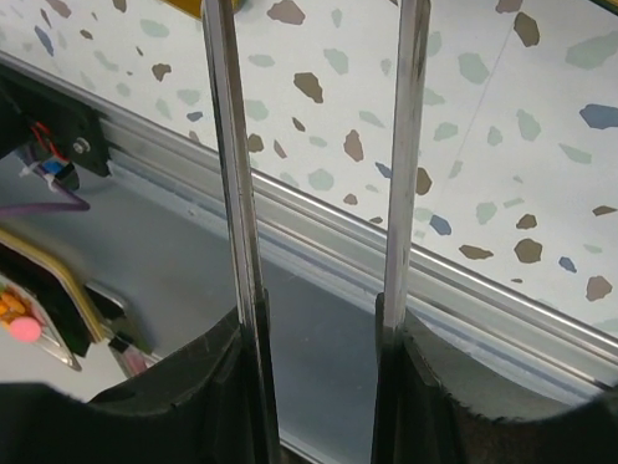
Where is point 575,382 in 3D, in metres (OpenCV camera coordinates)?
(0.175, 0.099, 0.311)

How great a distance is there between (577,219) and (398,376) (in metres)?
0.175

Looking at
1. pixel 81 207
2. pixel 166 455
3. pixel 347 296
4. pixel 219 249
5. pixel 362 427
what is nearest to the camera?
pixel 166 455

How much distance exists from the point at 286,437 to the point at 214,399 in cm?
71.9

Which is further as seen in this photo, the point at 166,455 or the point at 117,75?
the point at 117,75

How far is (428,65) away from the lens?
0.714 ft

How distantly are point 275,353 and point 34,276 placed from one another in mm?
388

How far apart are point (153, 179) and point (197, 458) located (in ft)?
1.208

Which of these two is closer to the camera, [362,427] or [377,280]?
[377,280]

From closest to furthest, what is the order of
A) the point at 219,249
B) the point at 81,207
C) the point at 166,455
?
1. the point at 166,455
2. the point at 219,249
3. the point at 81,207

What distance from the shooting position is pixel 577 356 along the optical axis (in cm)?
29.4

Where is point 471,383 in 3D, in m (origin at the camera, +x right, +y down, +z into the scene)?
(0.026, 0.025, 0.077)

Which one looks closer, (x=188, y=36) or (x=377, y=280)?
(x=188, y=36)

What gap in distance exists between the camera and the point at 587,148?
20.6cm

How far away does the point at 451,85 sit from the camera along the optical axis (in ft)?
0.718

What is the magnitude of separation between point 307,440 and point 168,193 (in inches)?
17.77

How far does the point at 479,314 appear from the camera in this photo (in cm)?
31.5

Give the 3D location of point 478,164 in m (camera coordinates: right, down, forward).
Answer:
(0.084, -0.033, 0.240)

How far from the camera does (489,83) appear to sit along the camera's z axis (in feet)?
0.688

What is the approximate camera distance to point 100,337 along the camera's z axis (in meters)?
0.793

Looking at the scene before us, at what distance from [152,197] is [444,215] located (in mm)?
261

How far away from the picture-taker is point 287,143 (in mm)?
301

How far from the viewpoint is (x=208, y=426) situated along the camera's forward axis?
0.232 ft
